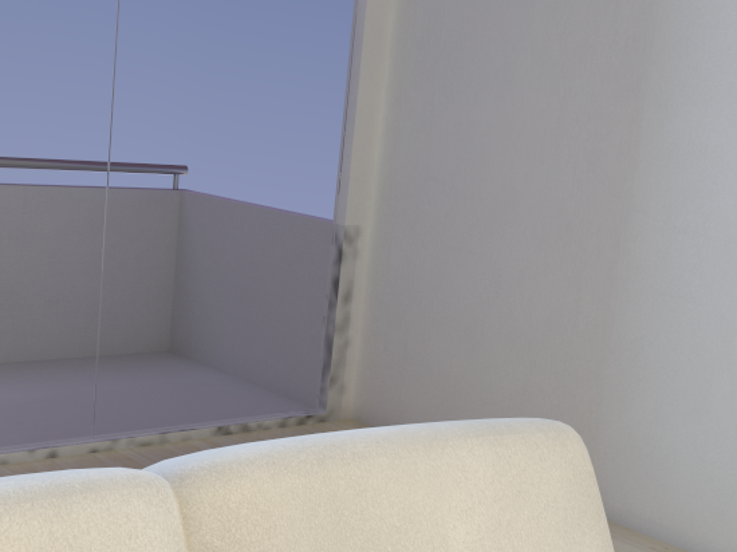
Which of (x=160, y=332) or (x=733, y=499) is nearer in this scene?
(x=733, y=499)

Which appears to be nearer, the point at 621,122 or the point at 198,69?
the point at 621,122

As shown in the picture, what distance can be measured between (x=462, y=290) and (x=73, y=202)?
4.58 ft

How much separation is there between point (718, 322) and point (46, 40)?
2180 mm

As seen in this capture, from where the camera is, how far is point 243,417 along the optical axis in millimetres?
4385

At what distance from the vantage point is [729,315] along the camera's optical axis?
3.49 m

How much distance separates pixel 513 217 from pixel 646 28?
2.50 feet

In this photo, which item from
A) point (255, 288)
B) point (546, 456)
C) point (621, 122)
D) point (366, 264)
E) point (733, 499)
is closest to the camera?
point (546, 456)

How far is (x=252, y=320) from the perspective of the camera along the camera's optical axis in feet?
14.2

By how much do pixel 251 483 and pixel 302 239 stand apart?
3241mm

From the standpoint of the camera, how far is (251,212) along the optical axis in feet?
13.9

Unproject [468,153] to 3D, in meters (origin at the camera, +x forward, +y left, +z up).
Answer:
(4.23, -0.35, 0.43)

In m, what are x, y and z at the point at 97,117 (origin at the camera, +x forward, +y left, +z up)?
(3.78, 0.86, 0.50)

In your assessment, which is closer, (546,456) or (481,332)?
(546,456)

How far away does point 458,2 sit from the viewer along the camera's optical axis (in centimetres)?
425

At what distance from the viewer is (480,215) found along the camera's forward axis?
4188mm

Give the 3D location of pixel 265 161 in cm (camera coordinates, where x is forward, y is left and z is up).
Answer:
(426, 37, 41)

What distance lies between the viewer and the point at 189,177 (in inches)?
159

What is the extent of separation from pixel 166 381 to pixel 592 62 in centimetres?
178

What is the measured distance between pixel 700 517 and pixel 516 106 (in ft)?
4.83

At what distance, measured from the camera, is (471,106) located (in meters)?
4.21

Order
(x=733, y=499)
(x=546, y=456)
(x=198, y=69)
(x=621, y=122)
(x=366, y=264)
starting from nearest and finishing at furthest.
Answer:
(x=546, y=456) < (x=733, y=499) < (x=621, y=122) < (x=198, y=69) < (x=366, y=264)

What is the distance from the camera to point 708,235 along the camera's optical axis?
353 centimetres
